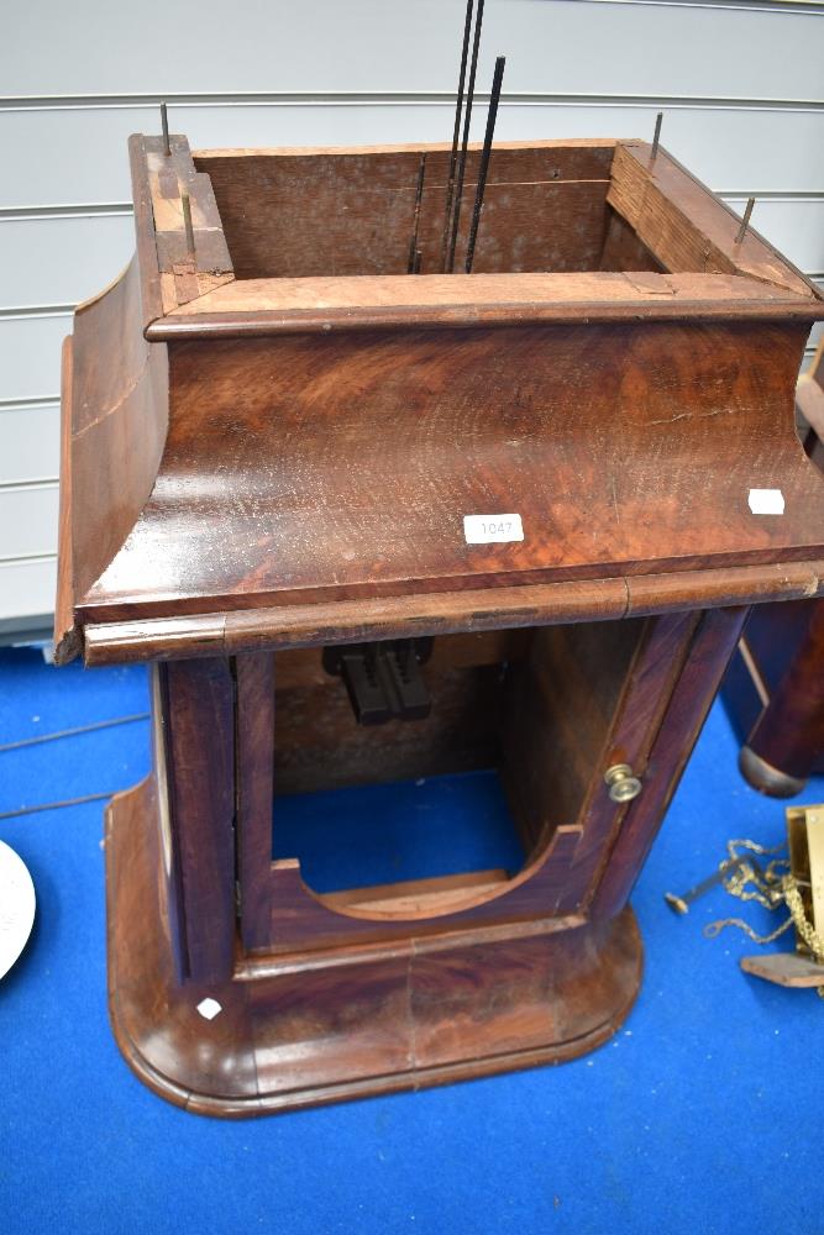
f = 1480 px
I'm curious how long the curved wooden base plinth at [347, 1003] is. Use a full sentence.

The longest measurement of the curved wooden base plinth at [347, 1003] is around 17.2 inches.

The metal pendulum rod at [486, 159] and the curved wooden base plinth at [347, 1003]: distance? Use a full sentence.

The metal pendulum rod at [486, 159] and the curved wooden base plinth at [347, 1003] are 27.2 inches apart.

Along the viewing direction, how far away is the curved wooden base plinth at [347, 1003]? Use a full sentence.

Along the camera's viewing axis, the curved wooden base plinth at [347, 1003] is 49.3 inches out.

